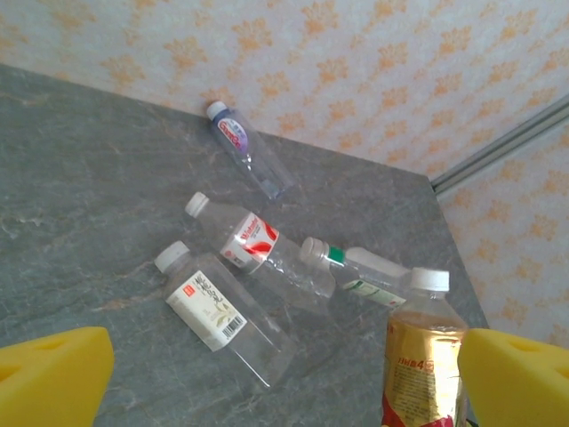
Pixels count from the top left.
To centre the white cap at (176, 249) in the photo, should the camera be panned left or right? Left
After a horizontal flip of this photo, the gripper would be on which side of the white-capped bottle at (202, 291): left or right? Left
